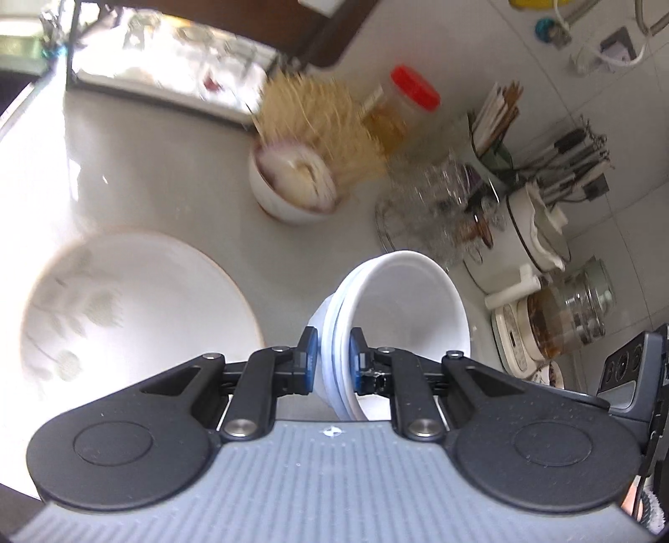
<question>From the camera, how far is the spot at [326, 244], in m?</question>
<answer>Its depth is about 0.388 meters.</answer>
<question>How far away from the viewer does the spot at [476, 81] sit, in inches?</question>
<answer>Looks like 18.1 inches.</answer>
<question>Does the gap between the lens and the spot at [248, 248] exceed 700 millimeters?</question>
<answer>No</answer>
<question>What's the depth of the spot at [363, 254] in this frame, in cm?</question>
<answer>Maybe 42.1 centimeters.</answer>
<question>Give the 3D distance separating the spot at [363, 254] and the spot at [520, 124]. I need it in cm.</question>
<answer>My estimate is 47.3 centimeters.</answer>
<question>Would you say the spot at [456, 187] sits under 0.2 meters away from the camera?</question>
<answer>No</answer>
